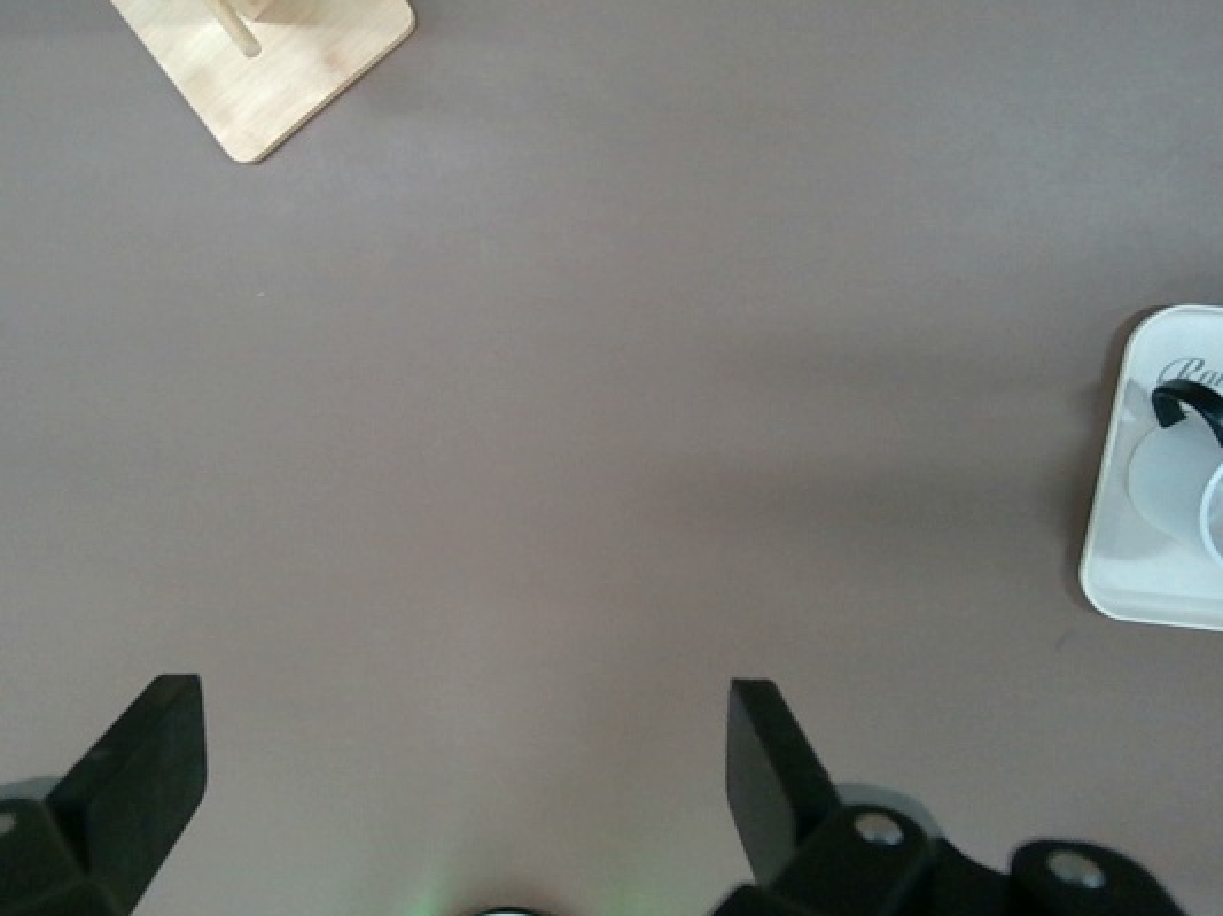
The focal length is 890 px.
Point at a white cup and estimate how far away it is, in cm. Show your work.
Position in the image: (1189, 467)
Edge pixels: (1187, 382), (1187, 545)
Apparent span = 545 − 382 = 163 px
True span ≈ 10.3 cm
Depth = focal length × true span / apparent span = 890 × 10.3 / 163 = 56.2 cm
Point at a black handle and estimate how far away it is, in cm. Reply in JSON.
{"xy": [1169, 393], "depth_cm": 56.2}
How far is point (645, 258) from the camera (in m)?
0.614
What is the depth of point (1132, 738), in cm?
64.0
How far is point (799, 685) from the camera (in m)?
0.656
